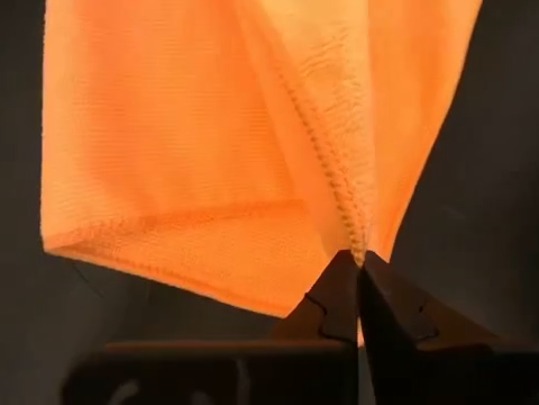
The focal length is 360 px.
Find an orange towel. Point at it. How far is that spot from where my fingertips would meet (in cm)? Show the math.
Where the fingertips would meet: at (357, 269), depth ~ 11.0 cm
Orange towel: at (245, 113), depth ~ 16.1 cm
Forward = object depth - fingertip depth = 16.1 - 11.0 = 5.1 cm
Right of the fingertips ~ -4.5 cm
Down from the fingertips ~ -6.0 cm
Total distance = sqrt(forward**2 + right**2 + down**2) = sqrt(5.1**2 + (-4.5)**2 + (-6.0)**2) = 9.1 cm
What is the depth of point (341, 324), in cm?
6.3
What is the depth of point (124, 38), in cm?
14.4
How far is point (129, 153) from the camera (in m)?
0.148
